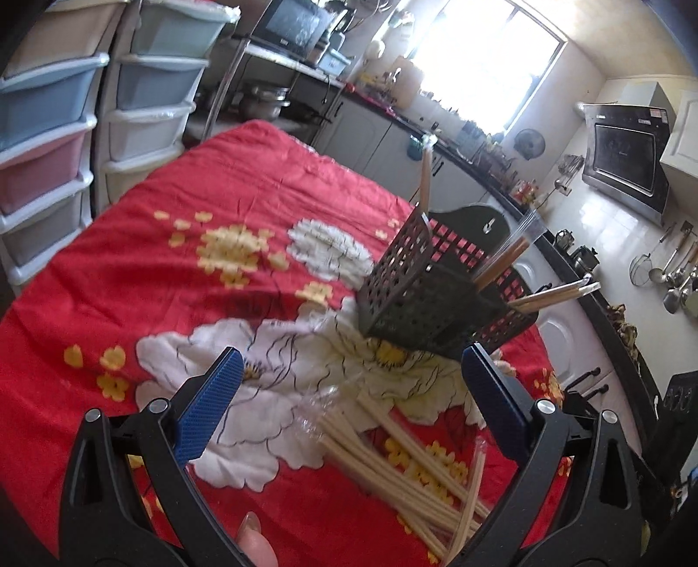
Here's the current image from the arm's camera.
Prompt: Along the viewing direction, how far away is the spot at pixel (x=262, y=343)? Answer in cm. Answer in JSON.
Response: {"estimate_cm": 18.9}

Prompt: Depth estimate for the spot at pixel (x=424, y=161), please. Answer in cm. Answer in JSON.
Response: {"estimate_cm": 22.9}

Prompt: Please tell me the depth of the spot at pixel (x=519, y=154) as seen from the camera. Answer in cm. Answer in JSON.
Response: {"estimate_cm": 184.9}

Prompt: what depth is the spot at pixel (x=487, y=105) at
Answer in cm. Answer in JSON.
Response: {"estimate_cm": 181.0}

